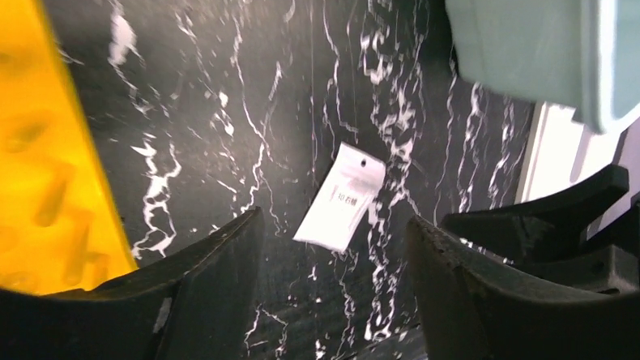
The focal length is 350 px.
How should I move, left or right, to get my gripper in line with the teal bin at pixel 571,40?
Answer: Right
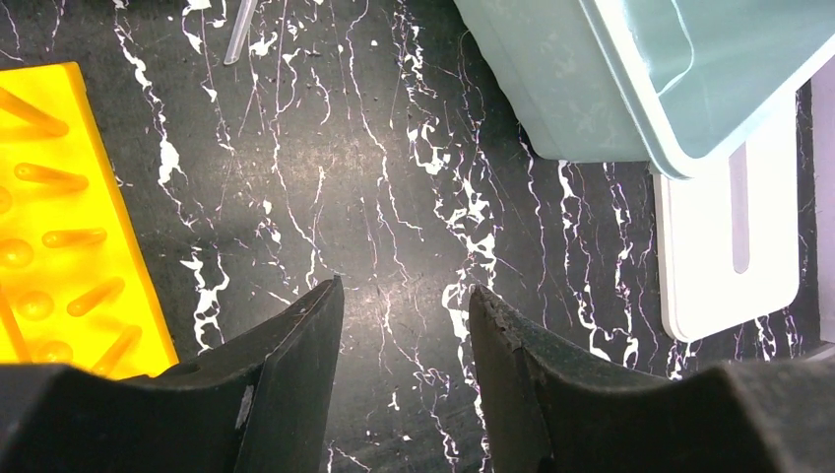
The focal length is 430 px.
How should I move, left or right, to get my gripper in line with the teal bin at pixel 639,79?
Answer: Right
